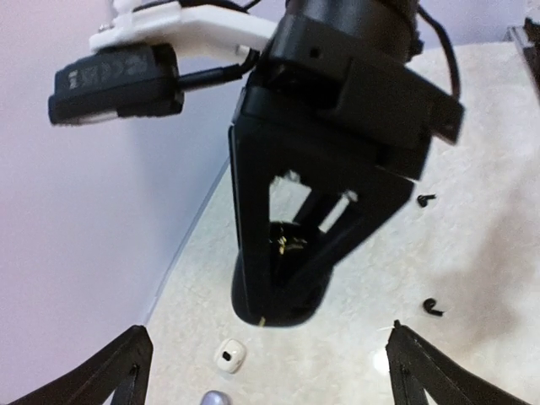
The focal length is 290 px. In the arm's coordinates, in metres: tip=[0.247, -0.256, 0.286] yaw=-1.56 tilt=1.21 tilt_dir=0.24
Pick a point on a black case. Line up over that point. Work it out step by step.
Black case: pixel (278, 299)
Spot straight below the gripper: (395, 375)
Gap right in the image: about -0.002 m
Gap up in the image: about 0.022 m
Image right, in the arm's axes = (cos(yaw), sin(yaw)) = (cos(-1.56), sin(-1.56)) = (0.011, -1.000)
Image up, in the arm's axes = (-sin(yaw), cos(yaw)) = (1.000, 0.011)
Move = gap right * image right + gap up * image up = -0.002 * (0.011, -1.000) + 0.022 * (1.000, 0.011) = (0.022, 0.002) m
Goal = tip + move = (0.247, -0.256) + (0.022, 0.002) = (0.269, -0.254) m
Distance to move = sqrt(0.022^2 + 0.002^2) = 0.022 m
Lined up to begin with (within 0.02 m)? 0.022 >= 0.02, so no
